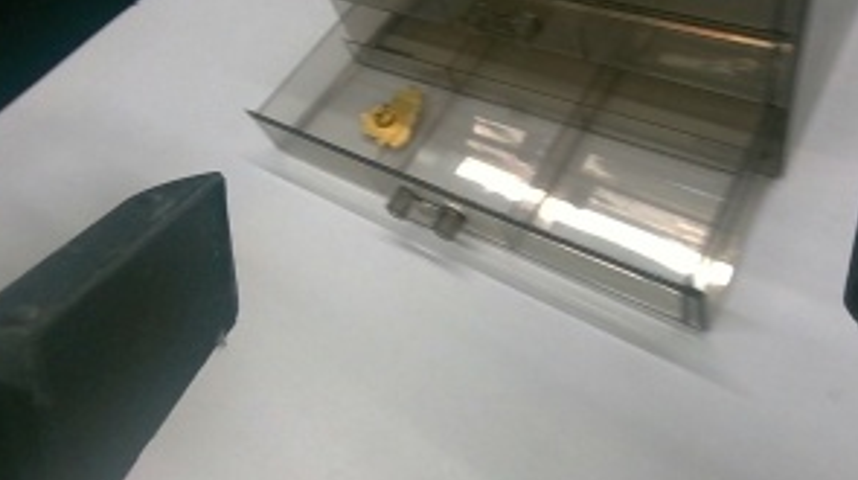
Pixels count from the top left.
Q: What is the length of the bottom drawer at its widest or tallest, whichever is longer? Give it in centimetres. Leave out the unit.
A: 22.3
Q: the depth at the bottom drawer? Give it in centimetres. Leave out the unit.
A: 27.1
